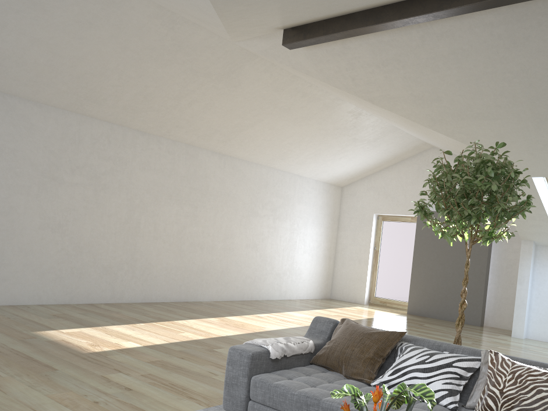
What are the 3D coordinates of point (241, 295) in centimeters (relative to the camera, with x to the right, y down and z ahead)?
(-65, 180, 1032)

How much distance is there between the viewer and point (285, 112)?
877 cm

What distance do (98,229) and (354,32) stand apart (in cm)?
485

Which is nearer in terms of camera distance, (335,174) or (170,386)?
(170,386)

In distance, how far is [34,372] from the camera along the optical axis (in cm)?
405

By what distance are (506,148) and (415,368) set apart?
4745 millimetres

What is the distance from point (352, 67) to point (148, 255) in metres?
4.58

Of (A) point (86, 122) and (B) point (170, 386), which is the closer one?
(B) point (170, 386)

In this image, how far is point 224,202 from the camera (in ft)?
32.6

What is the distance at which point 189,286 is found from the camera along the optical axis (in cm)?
936

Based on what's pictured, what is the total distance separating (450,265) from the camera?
406 inches

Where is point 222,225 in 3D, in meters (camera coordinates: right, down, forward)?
(-0.98, 0.38, 9.91)

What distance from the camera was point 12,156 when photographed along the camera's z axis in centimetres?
718

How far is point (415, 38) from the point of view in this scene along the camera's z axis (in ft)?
18.2

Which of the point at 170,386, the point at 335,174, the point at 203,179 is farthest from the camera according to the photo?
the point at 335,174

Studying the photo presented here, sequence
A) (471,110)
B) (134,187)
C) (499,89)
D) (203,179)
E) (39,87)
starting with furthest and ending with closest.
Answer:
(203,179) → (134,187) → (39,87) → (471,110) → (499,89)

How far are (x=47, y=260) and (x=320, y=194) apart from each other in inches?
251

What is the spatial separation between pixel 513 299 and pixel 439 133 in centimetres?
459

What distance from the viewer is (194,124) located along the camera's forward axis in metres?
8.66

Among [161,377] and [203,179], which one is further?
[203,179]

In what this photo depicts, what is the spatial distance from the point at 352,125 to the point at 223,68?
3.14 m

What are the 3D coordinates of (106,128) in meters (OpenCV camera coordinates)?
(-2.52, -1.14, 8.16)

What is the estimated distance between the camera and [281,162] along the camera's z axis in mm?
10714
